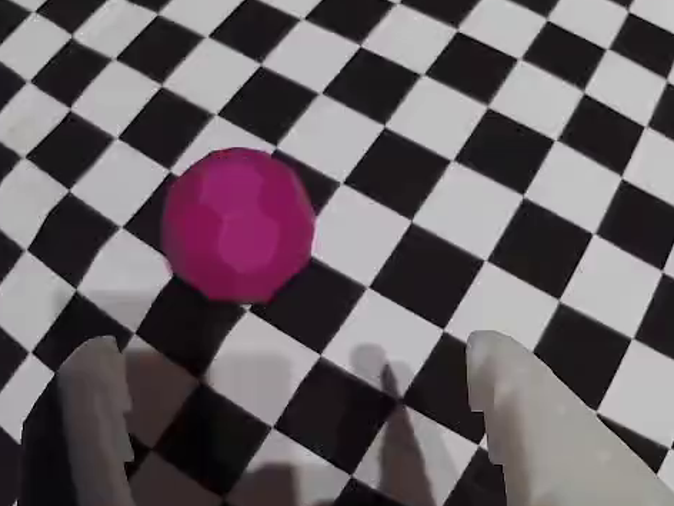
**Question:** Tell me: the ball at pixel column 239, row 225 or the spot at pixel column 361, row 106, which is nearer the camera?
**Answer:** The ball at pixel column 239, row 225.

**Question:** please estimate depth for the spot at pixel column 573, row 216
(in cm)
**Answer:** 18.8 cm.

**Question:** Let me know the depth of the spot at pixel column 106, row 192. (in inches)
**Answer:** 7.7 in.

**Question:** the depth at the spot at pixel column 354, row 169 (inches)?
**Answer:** 7.7 in.

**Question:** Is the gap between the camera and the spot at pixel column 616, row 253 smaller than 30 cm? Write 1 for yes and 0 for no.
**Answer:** 1

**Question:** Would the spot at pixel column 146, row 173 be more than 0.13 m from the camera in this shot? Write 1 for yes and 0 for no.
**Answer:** 1

